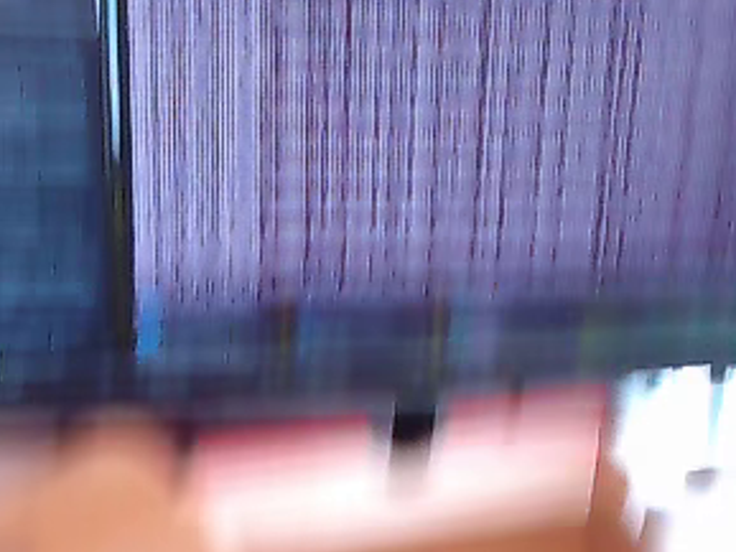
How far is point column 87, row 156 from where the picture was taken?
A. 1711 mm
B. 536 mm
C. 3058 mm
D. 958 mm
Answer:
B.
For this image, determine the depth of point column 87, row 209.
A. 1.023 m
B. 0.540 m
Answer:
B.
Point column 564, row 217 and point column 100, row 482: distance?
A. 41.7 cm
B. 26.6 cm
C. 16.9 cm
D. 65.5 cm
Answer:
B.
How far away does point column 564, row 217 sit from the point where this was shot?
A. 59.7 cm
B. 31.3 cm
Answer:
A.
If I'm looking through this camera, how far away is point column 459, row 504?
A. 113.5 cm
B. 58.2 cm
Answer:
B.
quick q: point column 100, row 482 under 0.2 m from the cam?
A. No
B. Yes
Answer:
A.
